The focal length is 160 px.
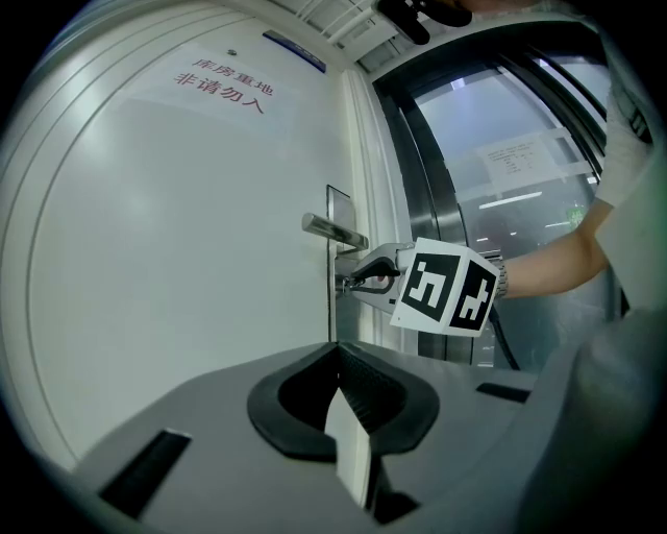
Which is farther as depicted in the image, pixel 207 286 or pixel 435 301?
pixel 207 286

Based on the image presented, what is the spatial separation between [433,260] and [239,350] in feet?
0.750

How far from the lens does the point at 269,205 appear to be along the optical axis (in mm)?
213

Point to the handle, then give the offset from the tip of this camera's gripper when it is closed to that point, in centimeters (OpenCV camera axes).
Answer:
(335,229), offset (-0.7, -9.9, 9.1)

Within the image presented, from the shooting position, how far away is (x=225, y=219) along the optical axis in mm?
170

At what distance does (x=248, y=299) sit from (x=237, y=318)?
0.027 m

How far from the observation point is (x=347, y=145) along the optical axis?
0.375 m

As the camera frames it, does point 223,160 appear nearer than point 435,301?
No

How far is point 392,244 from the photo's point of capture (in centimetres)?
21.1

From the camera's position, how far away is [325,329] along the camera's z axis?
0.254 meters

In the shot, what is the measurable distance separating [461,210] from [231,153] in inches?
29.11

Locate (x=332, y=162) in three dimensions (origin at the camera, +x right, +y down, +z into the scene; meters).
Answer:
(-0.003, -0.234, 0.323)

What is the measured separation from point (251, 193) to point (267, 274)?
11.7cm

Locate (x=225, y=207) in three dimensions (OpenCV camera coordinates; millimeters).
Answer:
(-137, -73, 170)

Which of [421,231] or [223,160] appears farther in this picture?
[421,231]

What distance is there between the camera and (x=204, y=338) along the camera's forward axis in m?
0.137

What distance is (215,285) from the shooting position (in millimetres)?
155

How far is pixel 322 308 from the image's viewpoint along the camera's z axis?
25.6cm
